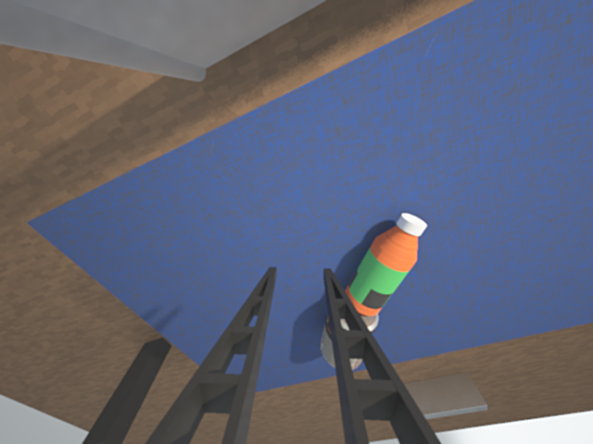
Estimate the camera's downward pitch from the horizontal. roughly 60°
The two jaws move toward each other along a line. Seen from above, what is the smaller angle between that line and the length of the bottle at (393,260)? roughly 74°
